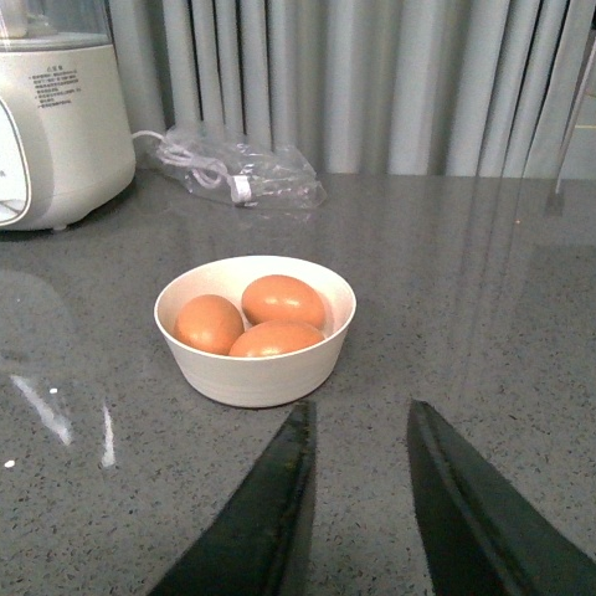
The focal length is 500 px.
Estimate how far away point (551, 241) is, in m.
0.502
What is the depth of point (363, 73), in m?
0.654
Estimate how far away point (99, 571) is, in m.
0.202
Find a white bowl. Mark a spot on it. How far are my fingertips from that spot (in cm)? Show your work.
Where the fingertips would meet: pixel (351, 415), depth ≈ 10.0 cm
White bowl: pixel (268, 381), depth ≈ 26.3 cm
Ahead = object depth - fingertip depth = 26.3 - 10.0 = 16.3 cm
Right of the fingertips ≈ -3.1 cm
Down from the fingertips ≈ 1.9 cm
Straight-line distance = sqrt(ahead^2 + right^2 + down^2) = sqrt(16.3^2 + (-3.1)^2 + 1.9^2) = 16.7 cm
